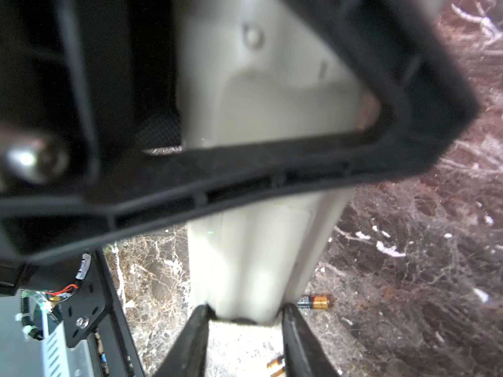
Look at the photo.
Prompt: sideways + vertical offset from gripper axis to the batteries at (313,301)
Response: Right 62 mm, down 73 mm.

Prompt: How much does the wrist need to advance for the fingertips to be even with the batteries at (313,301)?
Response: 63 mm.

